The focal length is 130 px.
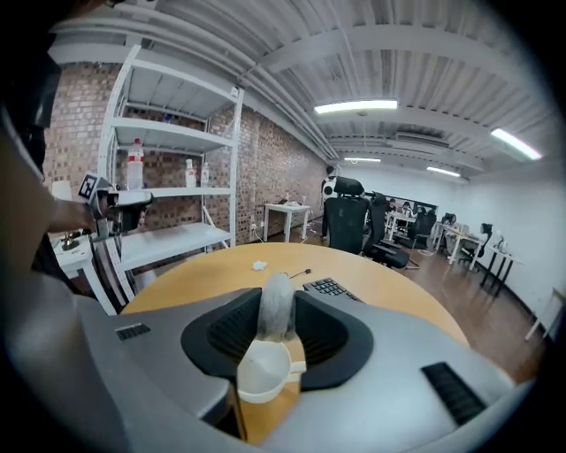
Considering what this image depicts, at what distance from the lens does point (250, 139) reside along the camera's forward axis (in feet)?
6.03

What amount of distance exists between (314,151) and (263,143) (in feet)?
7.11

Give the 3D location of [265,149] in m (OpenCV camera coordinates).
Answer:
(-0.282, -1.329, 2.157)

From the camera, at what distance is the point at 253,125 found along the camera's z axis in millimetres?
1786

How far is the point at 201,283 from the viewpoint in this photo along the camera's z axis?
1.246ft

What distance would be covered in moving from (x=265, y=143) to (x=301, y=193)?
1737 millimetres

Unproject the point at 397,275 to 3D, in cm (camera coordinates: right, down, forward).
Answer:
(49.7, 21.5, 45.1)

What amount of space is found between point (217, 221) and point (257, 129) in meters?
1.59

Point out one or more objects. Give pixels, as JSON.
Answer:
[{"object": "cup", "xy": [261, 376]}]

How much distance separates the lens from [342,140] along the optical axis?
3394mm

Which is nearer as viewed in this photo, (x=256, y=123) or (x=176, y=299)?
(x=176, y=299)

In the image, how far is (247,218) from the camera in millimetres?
2211

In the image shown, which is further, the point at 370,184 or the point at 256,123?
the point at 370,184

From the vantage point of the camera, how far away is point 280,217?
2.96 m

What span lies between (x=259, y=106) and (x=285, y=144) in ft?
3.11

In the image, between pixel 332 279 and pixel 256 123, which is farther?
pixel 256 123

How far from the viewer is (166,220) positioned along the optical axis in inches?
48.77

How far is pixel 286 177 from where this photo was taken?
2.87 metres
